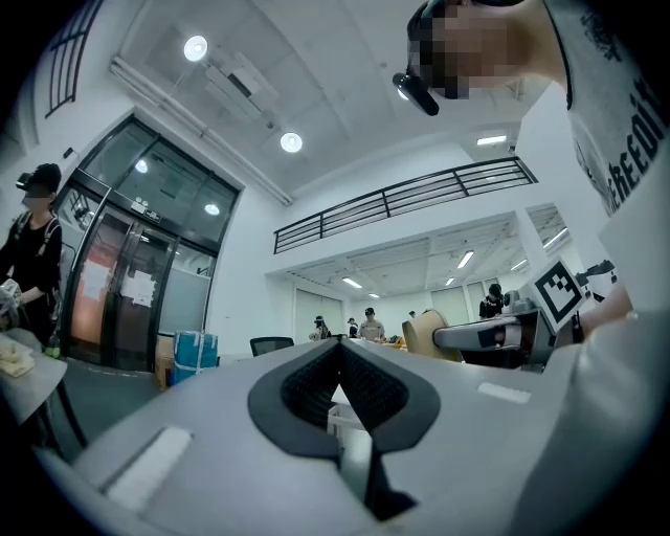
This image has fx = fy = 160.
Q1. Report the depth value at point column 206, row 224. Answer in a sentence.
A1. The distance from the camera to point column 206, row 224 is 2895mm.

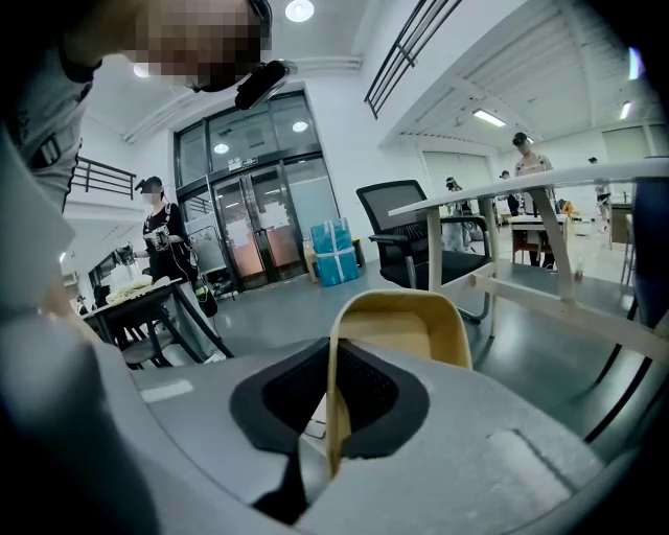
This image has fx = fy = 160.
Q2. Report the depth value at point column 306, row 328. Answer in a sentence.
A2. The distance from the camera to point column 306, row 328 is 1384mm.

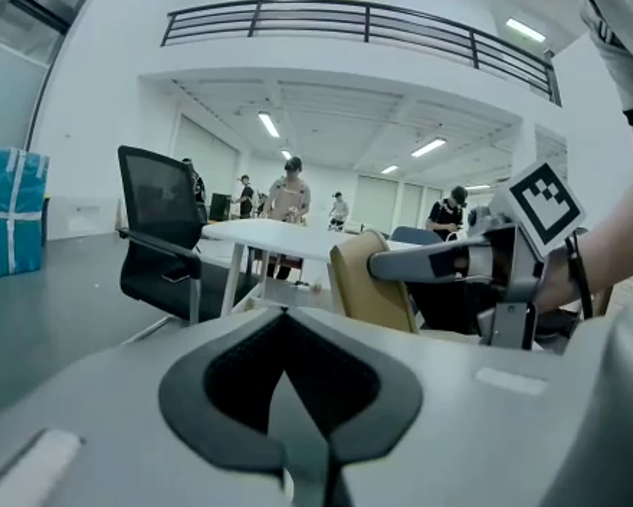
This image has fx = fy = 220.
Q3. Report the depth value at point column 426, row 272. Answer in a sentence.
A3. The distance from the camera to point column 426, row 272 is 198mm.

